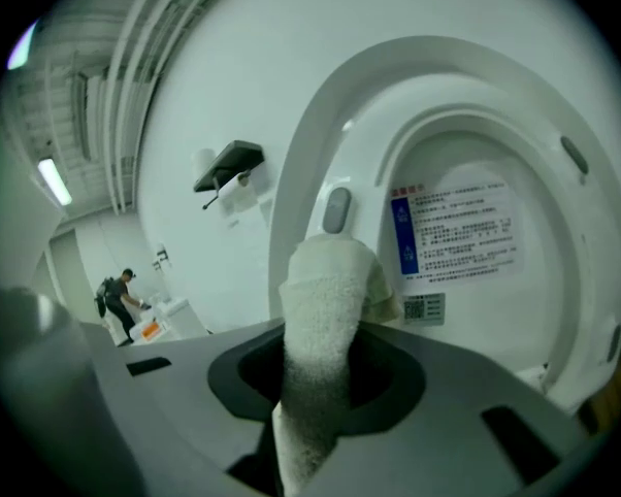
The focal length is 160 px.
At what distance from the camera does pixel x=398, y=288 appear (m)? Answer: 0.146
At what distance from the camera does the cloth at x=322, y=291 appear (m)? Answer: 0.075
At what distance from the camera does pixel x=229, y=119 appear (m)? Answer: 0.411
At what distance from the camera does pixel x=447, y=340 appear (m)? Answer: 0.122
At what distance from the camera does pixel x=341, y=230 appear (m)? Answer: 0.110
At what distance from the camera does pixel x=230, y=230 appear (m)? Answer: 0.579
